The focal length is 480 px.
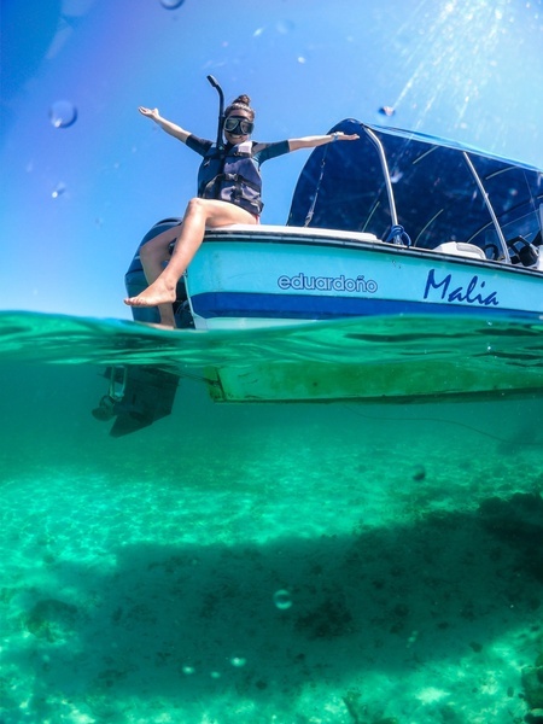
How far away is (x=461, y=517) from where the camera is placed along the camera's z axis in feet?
32.0

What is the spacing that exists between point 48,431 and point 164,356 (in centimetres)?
5993

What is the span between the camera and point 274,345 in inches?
271

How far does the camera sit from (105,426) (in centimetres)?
5269

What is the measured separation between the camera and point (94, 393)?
44531 mm

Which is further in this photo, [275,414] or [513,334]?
[275,414]

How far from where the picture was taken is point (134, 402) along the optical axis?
763 cm

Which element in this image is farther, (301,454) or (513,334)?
(301,454)

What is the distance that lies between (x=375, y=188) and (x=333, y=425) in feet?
168

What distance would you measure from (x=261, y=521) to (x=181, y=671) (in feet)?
14.8

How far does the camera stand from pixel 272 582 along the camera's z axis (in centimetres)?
743

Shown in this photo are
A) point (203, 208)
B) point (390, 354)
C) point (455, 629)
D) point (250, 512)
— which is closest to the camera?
point (203, 208)

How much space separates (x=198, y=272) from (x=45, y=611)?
5.50m

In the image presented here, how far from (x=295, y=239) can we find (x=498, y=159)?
562 centimetres

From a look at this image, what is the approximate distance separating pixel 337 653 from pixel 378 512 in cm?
508

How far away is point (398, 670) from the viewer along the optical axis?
5.66 m

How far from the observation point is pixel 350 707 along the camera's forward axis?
5184 millimetres

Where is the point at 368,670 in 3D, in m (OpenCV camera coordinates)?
(1.15, 3.66, 5.66)

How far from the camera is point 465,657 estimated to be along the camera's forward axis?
579 cm

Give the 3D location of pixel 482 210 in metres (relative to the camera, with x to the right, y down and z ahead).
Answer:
(4.42, -3.18, 10.03)

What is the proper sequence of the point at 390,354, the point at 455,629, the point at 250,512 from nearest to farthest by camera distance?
the point at 455,629, the point at 390,354, the point at 250,512

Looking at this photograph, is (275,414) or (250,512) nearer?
(250,512)

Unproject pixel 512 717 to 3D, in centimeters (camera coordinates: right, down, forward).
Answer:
(251, 370, 498)
